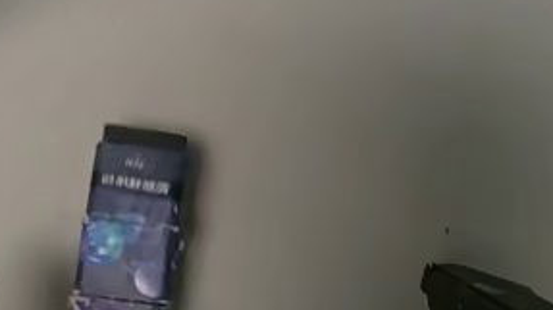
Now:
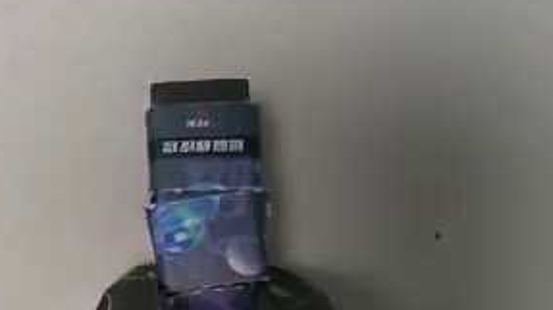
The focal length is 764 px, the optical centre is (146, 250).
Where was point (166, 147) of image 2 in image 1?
moved
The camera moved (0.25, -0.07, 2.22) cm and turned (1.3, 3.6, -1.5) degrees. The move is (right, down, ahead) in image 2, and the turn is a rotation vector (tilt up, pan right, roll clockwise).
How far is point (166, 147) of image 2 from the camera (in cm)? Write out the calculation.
Match in image 1: it moved, so can't triangulate
Estimated depth ≈ 10.9 cm
